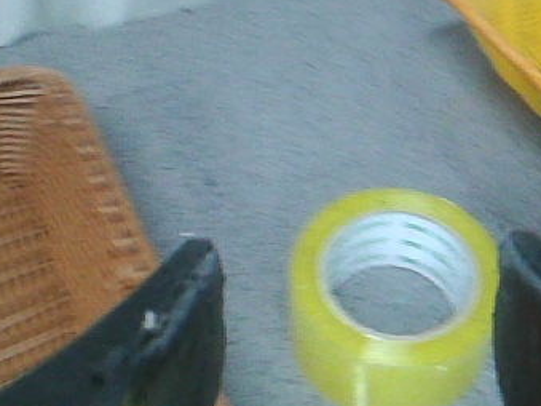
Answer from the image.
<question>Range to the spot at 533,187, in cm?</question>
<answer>49.8cm</answer>
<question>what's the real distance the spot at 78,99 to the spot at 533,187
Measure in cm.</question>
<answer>28.4cm</answer>
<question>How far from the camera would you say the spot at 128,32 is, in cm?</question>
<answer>59.9cm</answer>
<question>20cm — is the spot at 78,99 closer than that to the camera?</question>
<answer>no</answer>
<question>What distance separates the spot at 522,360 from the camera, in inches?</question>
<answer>4.0in</answer>
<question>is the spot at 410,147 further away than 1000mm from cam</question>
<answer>no</answer>
